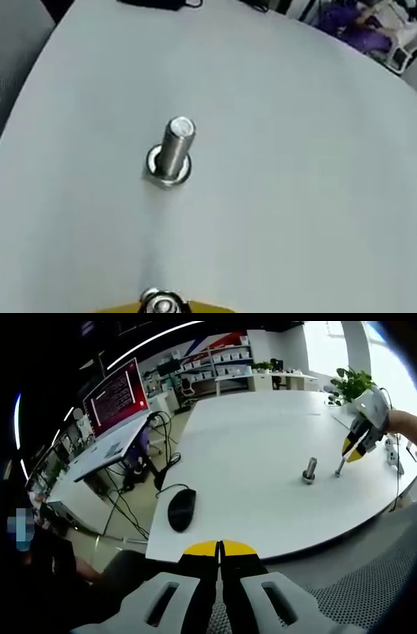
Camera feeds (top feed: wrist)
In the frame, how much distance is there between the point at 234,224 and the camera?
8.45 inches

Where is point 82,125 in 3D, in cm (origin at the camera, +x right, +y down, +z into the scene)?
(-11.5, -3.2, 21.9)

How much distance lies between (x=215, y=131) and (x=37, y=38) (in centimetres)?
26.6

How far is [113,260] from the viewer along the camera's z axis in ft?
0.56

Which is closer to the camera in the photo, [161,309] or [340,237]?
[161,309]

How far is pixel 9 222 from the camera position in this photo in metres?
0.15

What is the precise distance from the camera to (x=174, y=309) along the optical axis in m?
0.11

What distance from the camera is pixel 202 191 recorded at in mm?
221

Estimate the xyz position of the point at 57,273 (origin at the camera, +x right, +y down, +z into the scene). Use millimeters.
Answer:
(-108, 85, 150)

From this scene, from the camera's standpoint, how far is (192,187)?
22.0 centimetres

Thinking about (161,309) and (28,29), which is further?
(28,29)

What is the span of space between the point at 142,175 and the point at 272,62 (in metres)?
0.27

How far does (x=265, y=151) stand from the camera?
0.27 meters

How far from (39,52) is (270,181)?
327 millimetres

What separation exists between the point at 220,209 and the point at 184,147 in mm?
73

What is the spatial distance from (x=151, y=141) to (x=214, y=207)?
82 millimetres

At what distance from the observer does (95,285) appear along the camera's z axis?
15.6cm

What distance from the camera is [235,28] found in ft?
1.27

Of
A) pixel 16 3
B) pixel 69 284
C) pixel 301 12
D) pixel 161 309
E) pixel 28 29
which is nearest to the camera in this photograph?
pixel 161 309

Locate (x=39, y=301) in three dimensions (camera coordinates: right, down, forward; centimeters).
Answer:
(-11.9, 10.4, 13.5)

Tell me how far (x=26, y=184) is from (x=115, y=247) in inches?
3.75

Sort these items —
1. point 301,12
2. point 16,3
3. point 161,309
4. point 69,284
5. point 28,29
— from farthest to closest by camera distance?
point 301,12, point 28,29, point 16,3, point 69,284, point 161,309

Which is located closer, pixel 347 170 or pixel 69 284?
pixel 69 284
